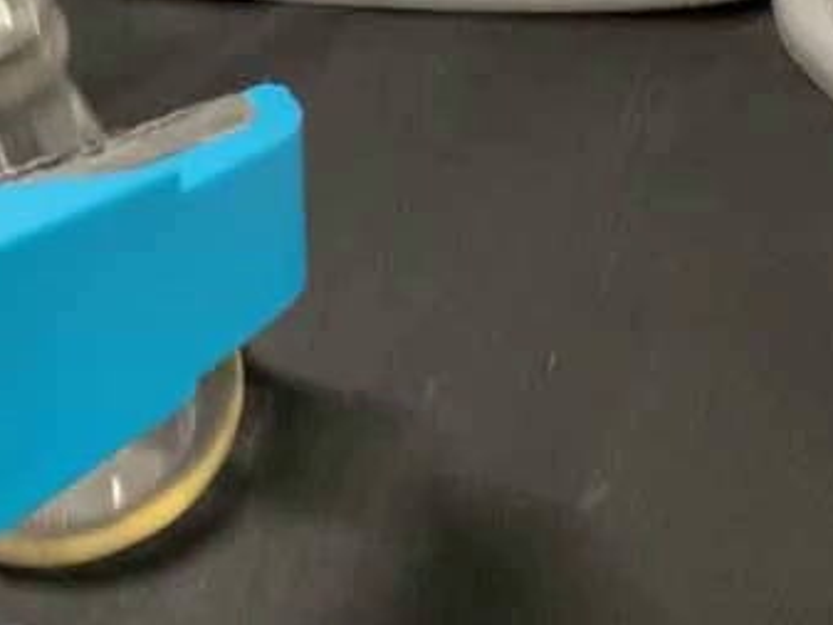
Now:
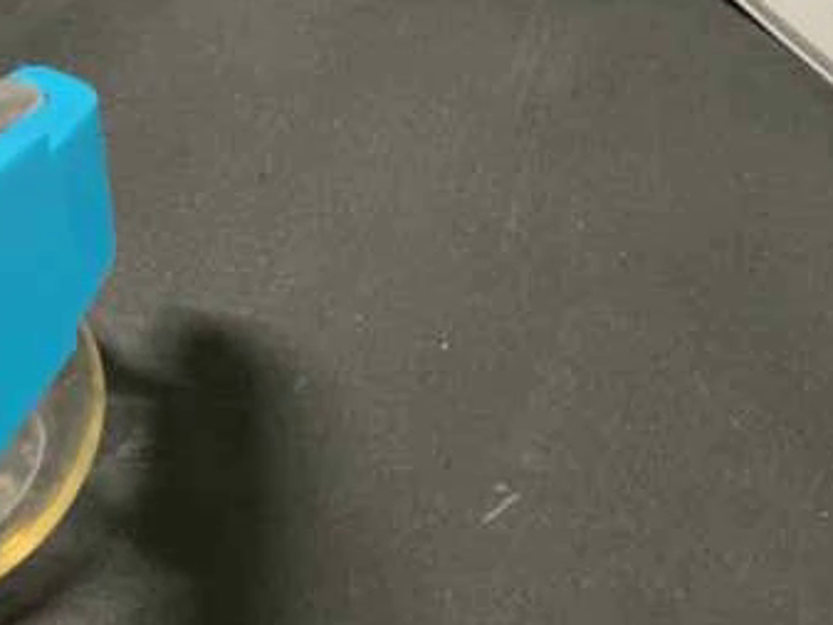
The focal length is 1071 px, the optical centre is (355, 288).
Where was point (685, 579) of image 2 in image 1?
[745, 559]
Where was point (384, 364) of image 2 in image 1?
[500, 375]
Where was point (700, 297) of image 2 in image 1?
[773, 334]
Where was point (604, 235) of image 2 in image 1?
[691, 278]
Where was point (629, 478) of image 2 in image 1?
[702, 477]
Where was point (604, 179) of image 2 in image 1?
[694, 229]
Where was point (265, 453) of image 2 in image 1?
[403, 440]
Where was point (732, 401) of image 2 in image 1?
[795, 421]
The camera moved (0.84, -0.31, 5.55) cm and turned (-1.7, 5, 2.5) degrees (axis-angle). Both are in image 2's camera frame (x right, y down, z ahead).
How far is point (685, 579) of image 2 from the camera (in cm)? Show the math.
Match in image 1: (745, 559)
Lens distortion: small
Corrected for the turn = (745, 559) rotated by (1.7, -5, -2.5) degrees = (650, 504)
Shift in y = 504 - 579 = -75 px
Pixels from centre = 504 - 288 = 216 px
Depth = (focal length * move down - pixels from centre * move ahead) / shift = (1071 * (-0.31) - 216 * 5.55) / (-75) = (-332.01 - 1198.8) / (-75) = -1530.81 / (-75) = 20.4 cm
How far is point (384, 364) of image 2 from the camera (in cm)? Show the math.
Match in image 1: (500, 375)
Lens distortion: small
Corrected for the turn = (500, 375) rotated by (1.7, -5, -2.5) degrees = (408, 338)
Shift in y = 338 - 364 = -26 px
Pixels from centre = 338 - 288 = 50 px
Depth = (focal length * move down - pixels from centre * move ahead) / shift = (1071 * (-0.31) - 50 * 5.55) / (-26) = (-332.01 - 277.5) / (-26) = -609.51 / (-26) = 23.4 cm
